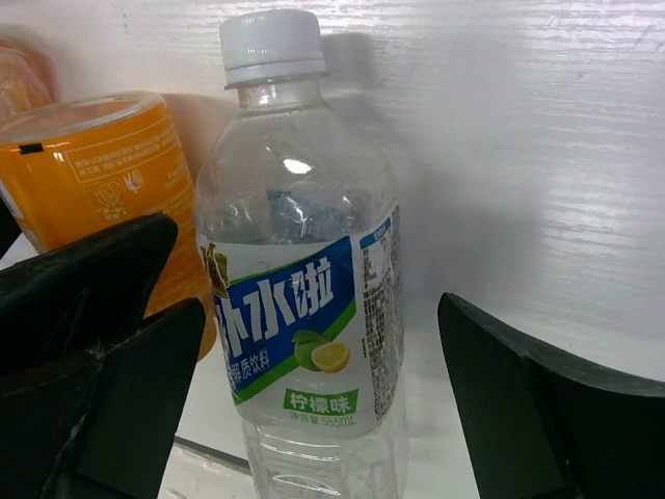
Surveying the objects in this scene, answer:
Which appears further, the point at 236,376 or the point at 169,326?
the point at 236,376

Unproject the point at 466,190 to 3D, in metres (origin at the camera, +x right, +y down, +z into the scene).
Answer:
(0.050, -0.024, 0.156)

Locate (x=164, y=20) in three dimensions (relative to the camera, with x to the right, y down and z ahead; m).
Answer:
(-0.069, -0.094, 0.164)

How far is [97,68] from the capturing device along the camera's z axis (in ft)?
0.595

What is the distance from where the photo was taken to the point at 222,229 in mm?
121

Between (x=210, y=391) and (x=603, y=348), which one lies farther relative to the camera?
(x=210, y=391)

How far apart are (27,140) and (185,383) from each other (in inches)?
3.50

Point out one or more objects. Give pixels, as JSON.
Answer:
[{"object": "clear white-capped green-labelled plastic bottle", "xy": [302, 260]}]

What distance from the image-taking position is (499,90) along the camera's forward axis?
0.461ft

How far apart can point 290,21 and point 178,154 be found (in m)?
0.069

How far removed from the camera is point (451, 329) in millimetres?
133

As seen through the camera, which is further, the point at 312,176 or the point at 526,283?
the point at 526,283

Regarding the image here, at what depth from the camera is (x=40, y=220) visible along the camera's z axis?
131 millimetres

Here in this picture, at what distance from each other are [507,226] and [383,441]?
0.307ft

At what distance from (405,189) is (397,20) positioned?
0.060 metres

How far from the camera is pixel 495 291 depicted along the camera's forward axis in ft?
0.553

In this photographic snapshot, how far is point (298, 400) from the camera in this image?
133 mm

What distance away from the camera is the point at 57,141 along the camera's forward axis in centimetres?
12.4
